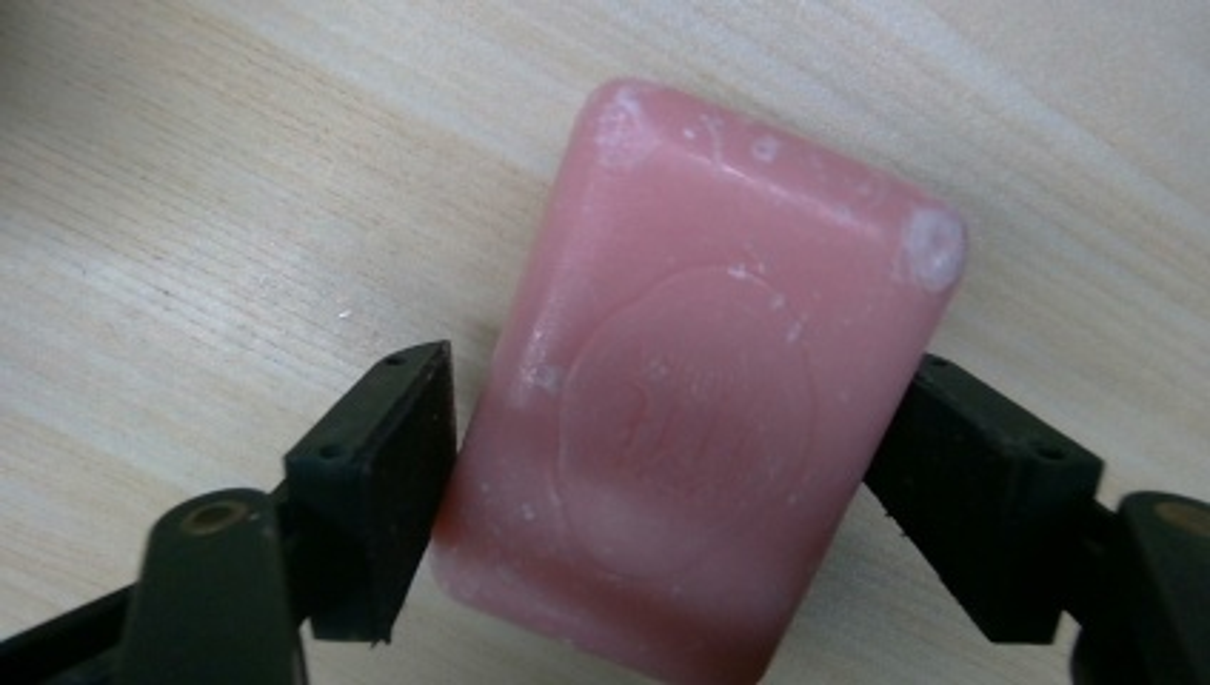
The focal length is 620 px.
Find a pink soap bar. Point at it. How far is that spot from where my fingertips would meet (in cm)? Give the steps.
Where the fingertips would meet: at (653, 378), depth ≈ 11.2 cm
Pink soap bar: at (746, 266), depth ≈ 6.9 cm
Forward = object depth - fingertip depth = 6.9 - 11.2 = -4.3 cm
Right of the fingertips ≈ 0.7 cm
Down from the fingertips ≈ -1.5 cm
Distance = sqrt(forward^2 + right^2 + down^2) = sqrt((-4.3)^2 + 0.7^2 + (-1.5)^2) = 4.6 cm
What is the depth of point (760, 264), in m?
0.07
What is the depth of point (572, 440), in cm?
7.4
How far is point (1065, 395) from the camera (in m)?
0.11
